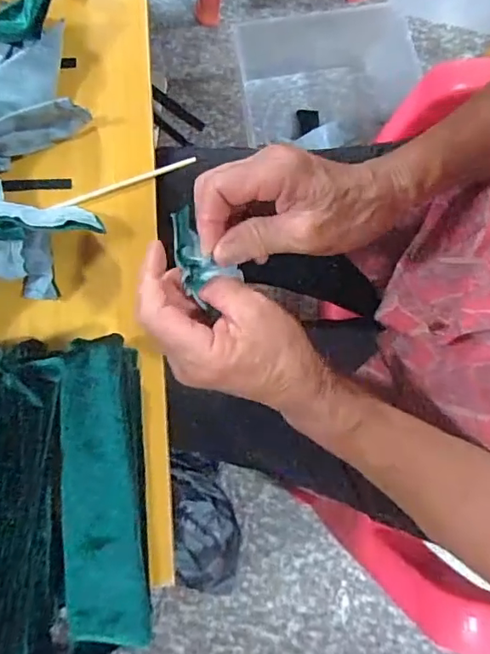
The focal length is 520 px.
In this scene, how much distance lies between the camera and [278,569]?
2.861 feet

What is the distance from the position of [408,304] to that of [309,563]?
59.7 centimetres

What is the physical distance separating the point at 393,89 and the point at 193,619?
962 millimetres

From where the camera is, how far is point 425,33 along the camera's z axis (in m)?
0.943

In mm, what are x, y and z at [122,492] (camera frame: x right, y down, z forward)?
(-82, 103, 369)

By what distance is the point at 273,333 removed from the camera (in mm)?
321

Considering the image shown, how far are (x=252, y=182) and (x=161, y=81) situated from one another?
0.741 meters

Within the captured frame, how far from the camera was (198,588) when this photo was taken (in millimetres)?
853

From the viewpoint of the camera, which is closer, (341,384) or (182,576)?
(341,384)

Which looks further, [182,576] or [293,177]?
[182,576]

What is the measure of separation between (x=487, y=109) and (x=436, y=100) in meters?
0.112

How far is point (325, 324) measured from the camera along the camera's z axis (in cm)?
54.0

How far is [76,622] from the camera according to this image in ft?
1.140

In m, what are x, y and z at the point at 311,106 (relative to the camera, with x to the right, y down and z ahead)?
(0.128, -0.420, 0.924)

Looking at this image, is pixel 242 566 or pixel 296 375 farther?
pixel 242 566

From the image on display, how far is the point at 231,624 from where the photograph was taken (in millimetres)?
861

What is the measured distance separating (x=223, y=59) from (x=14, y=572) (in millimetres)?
887

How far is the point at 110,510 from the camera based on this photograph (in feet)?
1.197

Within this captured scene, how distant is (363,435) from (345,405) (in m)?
0.019

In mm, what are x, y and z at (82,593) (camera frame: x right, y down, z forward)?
(-100, 154, 352)

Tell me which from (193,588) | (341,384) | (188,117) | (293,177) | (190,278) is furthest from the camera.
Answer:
(193,588)

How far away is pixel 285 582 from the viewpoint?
87.1cm

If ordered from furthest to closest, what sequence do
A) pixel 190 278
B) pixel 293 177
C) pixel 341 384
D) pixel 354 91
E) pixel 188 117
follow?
pixel 354 91 → pixel 188 117 → pixel 341 384 → pixel 190 278 → pixel 293 177
